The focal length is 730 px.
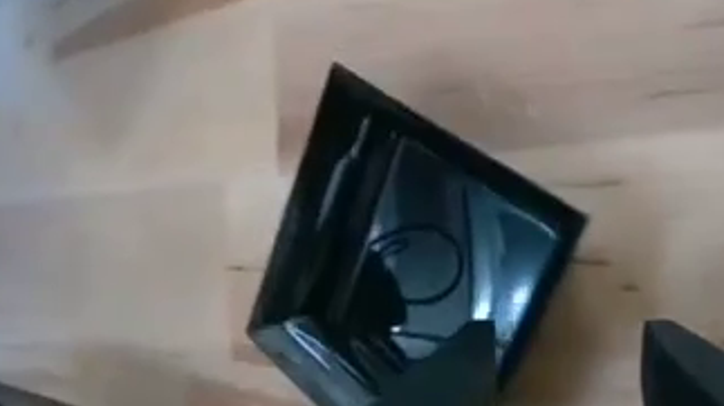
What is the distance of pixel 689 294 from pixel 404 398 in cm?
5.5

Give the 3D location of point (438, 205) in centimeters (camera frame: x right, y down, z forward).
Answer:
(1.3, 0.0, 12.3)

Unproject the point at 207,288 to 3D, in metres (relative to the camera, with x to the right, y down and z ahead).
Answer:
(-0.039, 0.022, 0.201)

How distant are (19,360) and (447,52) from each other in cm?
21.8

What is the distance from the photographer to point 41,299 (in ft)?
0.90

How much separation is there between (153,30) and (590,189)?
0.14 meters

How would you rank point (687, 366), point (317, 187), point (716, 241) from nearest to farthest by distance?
point (687, 366) → point (716, 241) → point (317, 187)

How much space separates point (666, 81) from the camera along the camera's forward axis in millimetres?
109

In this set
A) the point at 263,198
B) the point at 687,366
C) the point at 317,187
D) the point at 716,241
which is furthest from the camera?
the point at 263,198

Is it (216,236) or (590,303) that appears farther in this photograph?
(216,236)

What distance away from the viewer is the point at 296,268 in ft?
0.45

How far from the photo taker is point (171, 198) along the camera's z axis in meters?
0.21

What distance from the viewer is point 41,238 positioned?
0.890 ft

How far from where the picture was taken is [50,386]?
0.27 m

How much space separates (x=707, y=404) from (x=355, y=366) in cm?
6.8

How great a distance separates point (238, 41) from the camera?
0.19 metres

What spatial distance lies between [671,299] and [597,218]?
0.02 meters

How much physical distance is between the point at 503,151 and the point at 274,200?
0.07m

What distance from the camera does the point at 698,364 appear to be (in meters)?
0.08

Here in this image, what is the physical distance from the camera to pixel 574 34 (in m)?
0.12

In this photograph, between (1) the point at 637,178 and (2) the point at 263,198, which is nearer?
(1) the point at 637,178

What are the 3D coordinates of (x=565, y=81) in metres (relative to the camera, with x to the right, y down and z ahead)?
(0.035, -0.021, 0.122)

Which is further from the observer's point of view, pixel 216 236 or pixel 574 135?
pixel 216 236
